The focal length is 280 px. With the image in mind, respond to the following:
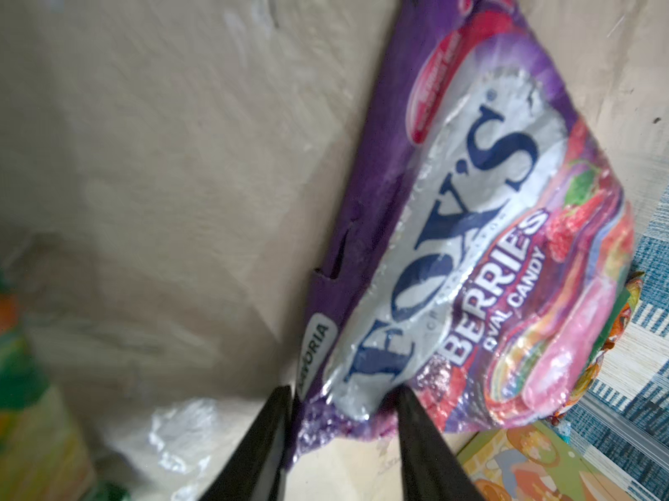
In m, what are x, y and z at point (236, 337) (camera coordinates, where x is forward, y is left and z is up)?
(0.080, 0.027, -0.023)

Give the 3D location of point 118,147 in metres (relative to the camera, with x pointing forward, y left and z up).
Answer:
(0.049, 0.037, 0.017)

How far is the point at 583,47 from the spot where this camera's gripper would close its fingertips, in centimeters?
16.5

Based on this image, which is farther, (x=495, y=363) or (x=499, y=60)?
(x=495, y=363)

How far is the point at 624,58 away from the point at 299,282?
0.20 m

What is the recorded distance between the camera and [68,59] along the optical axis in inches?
1.64

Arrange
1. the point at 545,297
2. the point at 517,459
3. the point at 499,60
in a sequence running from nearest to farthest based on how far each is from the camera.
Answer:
1. the point at 499,60
2. the point at 545,297
3. the point at 517,459

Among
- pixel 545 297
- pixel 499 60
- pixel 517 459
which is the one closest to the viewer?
pixel 499 60

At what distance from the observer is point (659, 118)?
20.5cm

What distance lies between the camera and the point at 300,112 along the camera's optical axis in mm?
62

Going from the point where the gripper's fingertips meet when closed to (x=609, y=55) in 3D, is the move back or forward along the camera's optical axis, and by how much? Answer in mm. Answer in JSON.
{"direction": "forward", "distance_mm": 31}

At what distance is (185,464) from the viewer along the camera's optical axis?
89mm

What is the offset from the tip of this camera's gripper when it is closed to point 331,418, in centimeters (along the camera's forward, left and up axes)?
(-1.4, 0.3, 0.3)

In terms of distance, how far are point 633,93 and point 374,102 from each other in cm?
20.2

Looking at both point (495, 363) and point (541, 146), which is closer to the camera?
point (541, 146)

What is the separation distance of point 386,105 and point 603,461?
1058mm

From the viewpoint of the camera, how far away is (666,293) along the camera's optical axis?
0.46 meters

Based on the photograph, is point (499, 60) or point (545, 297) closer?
point (499, 60)

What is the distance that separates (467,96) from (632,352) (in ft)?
2.73

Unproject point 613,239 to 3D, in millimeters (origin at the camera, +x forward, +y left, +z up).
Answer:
(88, -91, 3)

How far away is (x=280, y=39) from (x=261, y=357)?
78 mm

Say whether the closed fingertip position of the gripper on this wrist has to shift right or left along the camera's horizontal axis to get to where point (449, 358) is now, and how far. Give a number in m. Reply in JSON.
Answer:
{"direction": "right", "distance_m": 0.034}

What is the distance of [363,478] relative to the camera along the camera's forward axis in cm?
17.8

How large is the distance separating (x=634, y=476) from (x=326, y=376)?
1.05 m

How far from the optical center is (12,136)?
4.2 centimetres

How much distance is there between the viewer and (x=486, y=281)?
0.09 meters

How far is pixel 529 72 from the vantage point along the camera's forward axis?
62 millimetres
